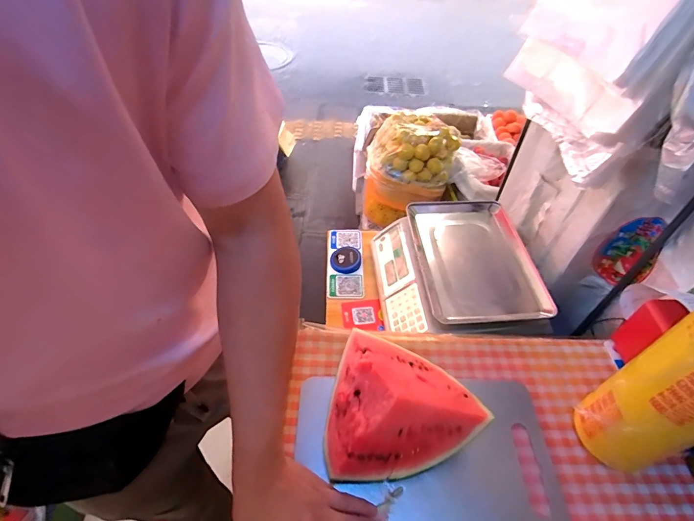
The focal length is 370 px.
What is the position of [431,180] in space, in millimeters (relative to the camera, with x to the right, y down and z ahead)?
(298, -282, 1313)

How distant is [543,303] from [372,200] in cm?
80.4

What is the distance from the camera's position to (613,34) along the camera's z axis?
0.50 m

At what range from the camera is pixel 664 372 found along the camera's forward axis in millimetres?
380

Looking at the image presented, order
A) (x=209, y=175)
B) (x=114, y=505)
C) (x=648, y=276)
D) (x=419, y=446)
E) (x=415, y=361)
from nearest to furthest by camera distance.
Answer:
(x=209, y=175) → (x=419, y=446) → (x=415, y=361) → (x=114, y=505) → (x=648, y=276)

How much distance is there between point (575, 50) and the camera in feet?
1.79

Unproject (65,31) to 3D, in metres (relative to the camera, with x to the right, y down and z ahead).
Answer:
(-0.121, -0.098, 0.160)

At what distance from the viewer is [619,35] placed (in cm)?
48.7

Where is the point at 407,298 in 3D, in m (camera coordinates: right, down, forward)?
(0.126, 0.079, 0.772)

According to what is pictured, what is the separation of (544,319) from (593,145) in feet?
1.05

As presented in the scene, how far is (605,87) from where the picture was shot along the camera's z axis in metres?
0.49

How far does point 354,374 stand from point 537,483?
0.27 m

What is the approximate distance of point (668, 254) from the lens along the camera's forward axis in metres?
0.63

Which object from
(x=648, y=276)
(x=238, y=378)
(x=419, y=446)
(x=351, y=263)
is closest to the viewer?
(x=238, y=378)

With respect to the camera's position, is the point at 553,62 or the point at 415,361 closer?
the point at 415,361

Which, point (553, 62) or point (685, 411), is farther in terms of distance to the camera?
point (553, 62)

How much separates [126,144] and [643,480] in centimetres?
66.8

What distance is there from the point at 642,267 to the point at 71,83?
2.826ft

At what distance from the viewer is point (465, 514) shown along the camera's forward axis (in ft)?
1.47

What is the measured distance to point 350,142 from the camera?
8.510 ft

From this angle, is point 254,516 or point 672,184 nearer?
point 254,516

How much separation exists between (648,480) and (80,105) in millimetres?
695

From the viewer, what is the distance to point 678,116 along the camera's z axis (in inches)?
17.17
